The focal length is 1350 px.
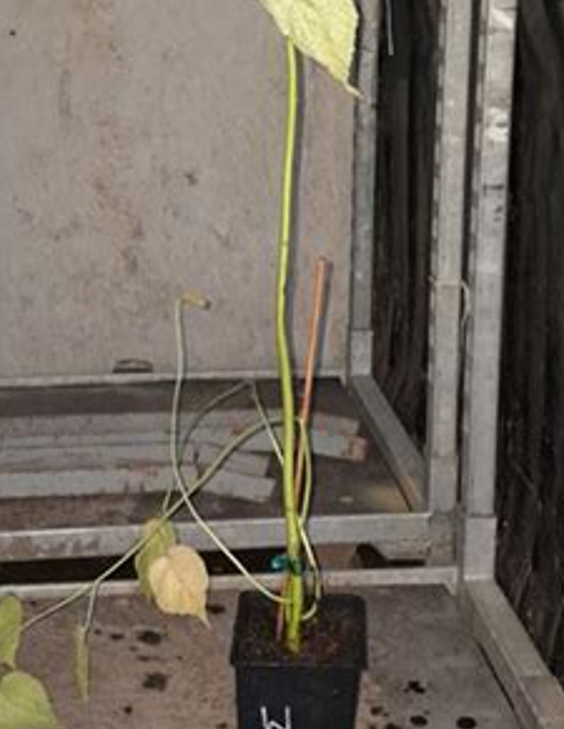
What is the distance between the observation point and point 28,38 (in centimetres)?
266

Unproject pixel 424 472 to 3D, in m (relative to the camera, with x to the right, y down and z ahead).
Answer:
(0.22, 0.16, 2.13)

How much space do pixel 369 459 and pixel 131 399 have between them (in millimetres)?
564

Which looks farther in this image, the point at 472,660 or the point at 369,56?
the point at 369,56

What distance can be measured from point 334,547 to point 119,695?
0.87m

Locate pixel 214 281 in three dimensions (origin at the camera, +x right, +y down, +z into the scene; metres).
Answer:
(-0.14, -0.17, 2.85)

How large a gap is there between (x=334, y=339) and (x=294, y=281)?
148 mm

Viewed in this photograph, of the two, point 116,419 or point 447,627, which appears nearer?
point 447,627

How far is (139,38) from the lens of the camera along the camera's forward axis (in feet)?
8.79

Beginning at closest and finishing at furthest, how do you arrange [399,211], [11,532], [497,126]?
[497,126]
[11,532]
[399,211]

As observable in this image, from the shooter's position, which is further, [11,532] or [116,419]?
[116,419]

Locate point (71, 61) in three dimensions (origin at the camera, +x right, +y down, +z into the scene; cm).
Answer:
(-43, -61, 268)

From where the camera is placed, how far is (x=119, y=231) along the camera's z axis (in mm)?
2799

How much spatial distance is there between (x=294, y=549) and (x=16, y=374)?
160cm

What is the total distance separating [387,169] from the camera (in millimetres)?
2548

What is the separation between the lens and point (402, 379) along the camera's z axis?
99.1 inches

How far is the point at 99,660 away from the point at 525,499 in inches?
22.6

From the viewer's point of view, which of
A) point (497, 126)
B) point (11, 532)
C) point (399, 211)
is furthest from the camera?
point (399, 211)

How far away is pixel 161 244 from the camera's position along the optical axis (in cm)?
282

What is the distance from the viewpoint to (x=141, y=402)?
2710mm

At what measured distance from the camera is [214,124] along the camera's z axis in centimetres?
274

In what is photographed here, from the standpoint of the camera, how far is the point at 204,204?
9.18 ft

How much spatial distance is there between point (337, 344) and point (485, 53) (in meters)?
1.32
